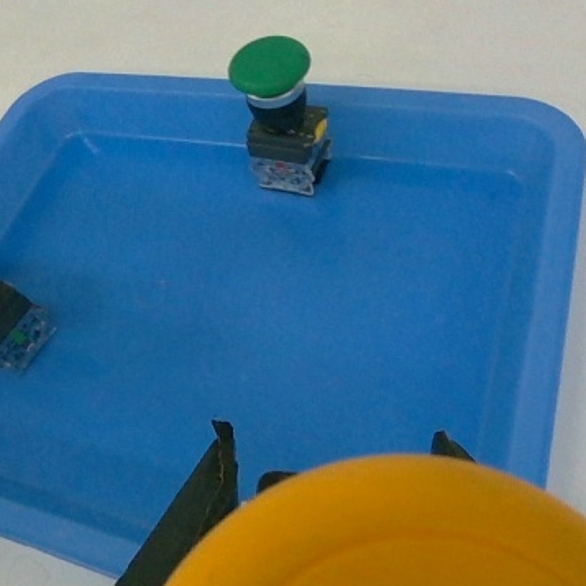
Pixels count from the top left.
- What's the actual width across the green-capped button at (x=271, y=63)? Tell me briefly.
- Looks like 0.036 metres.
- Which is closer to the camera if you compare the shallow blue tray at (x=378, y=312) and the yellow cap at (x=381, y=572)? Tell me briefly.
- The yellow cap is closest.
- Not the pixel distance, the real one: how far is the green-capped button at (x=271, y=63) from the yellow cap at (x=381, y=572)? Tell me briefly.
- I get 0.271 metres.
